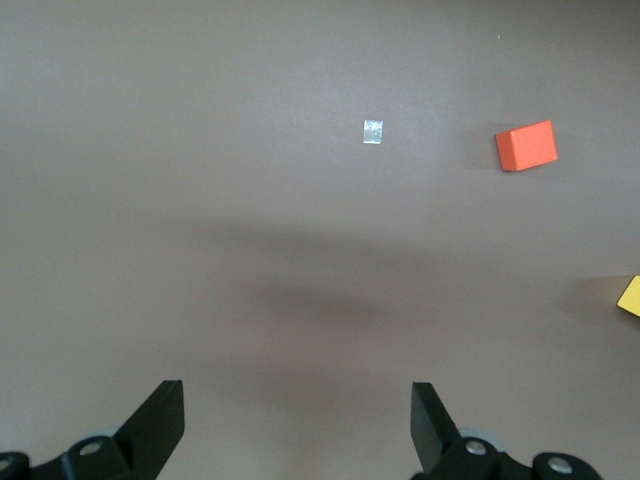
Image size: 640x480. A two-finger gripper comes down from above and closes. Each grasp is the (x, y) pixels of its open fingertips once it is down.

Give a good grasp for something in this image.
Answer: [[516, 121], [527, 170]]

